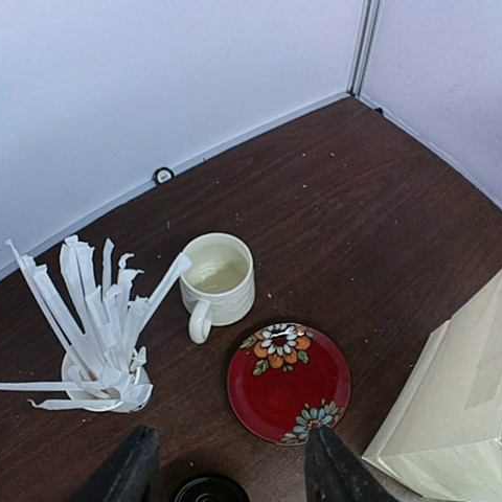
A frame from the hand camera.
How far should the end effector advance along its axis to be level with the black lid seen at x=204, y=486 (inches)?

5

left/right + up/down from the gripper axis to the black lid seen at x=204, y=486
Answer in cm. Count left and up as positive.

(3, -27)

